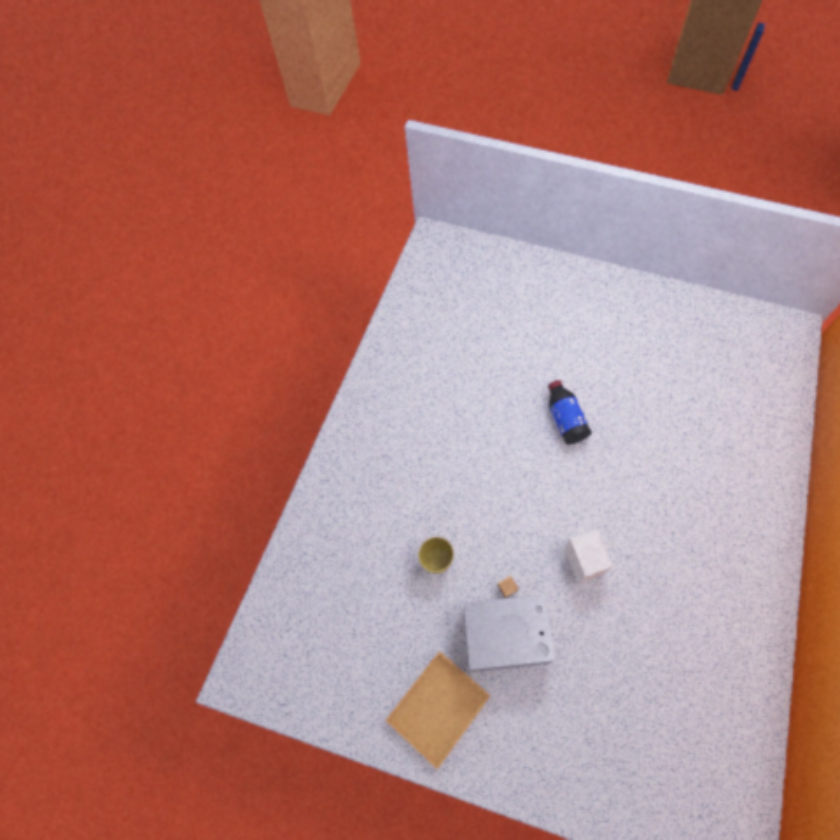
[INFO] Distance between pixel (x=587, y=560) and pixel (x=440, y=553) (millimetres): 259 mm
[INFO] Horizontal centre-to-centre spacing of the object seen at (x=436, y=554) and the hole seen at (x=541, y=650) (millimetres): 230 mm
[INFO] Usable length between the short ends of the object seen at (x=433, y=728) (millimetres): 124 mm
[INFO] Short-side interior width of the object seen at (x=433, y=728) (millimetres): 100 mm
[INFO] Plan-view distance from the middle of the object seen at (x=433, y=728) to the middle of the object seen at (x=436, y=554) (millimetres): 237 mm
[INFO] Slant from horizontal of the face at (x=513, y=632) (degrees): 0 deg
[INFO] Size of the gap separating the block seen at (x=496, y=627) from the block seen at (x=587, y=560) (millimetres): 74 mm
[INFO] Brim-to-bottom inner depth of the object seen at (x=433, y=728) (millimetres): 11 mm
